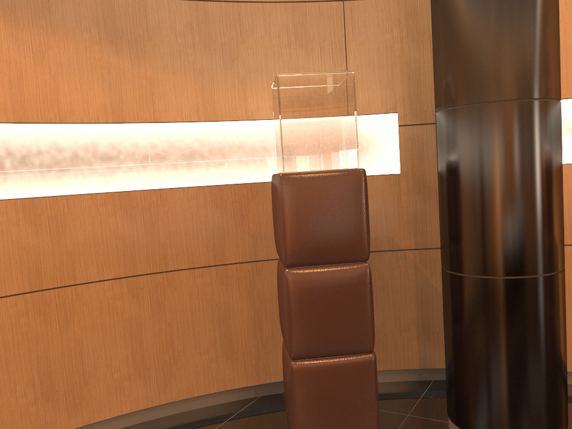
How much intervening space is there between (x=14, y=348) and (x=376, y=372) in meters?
1.95

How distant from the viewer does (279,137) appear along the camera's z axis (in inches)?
112

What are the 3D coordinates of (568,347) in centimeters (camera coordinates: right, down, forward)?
(183, 86, 346)

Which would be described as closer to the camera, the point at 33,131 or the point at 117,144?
the point at 33,131

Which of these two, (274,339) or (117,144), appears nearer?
(117,144)

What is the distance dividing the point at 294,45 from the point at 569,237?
7.04 ft

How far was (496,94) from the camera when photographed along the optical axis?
2519mm

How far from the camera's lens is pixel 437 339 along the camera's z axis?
3661 millimetres

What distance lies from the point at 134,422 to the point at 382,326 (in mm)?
1712

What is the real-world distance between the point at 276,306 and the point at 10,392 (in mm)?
1609

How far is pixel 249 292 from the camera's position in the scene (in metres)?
3.55

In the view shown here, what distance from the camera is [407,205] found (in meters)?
3.61

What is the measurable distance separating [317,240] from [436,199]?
121 centimetres

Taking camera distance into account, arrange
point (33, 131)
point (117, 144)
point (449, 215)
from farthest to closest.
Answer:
point (117, 144)
point (33, 131)
point (449, 215)

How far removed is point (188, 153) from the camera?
3.39 m

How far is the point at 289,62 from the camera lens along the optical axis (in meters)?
3.51

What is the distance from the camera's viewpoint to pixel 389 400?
3.46 metres

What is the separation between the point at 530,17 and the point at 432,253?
1643 millimetres

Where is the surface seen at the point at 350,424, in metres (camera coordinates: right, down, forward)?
(0.34, 1.11, 2.84)

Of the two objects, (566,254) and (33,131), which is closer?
(33,131)

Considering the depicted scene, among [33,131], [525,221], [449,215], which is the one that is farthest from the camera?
[33,131]

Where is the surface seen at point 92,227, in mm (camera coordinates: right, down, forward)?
(-1121, 78, 3152)

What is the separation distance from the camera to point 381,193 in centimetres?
361
